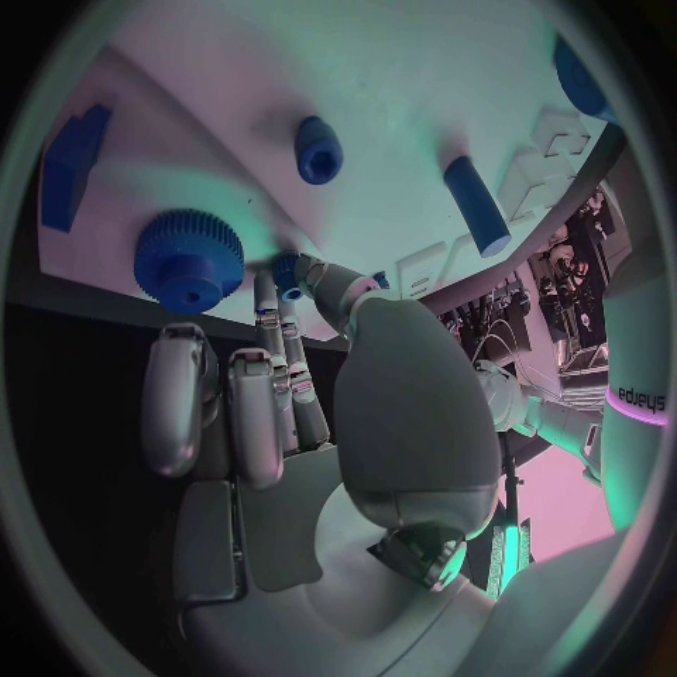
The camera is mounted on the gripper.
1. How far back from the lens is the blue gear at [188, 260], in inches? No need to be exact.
The camera is 3 inches from the blue gear at [188, 260].
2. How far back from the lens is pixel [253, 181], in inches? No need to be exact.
The camera is 3 inches from pixel [253, 181].
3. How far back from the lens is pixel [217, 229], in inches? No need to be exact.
The camera is 3 inches from pixel [217, 229].
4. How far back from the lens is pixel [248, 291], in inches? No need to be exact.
The camera is 6 inches from pixel [248, 291].
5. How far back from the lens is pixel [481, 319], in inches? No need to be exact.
The camera is 27 inches from pixel [481, 319].
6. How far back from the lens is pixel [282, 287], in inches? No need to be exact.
The camera is 5 inches from pixel [282, 287].
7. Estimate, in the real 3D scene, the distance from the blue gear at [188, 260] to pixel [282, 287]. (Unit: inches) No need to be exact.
Around 2 inches.
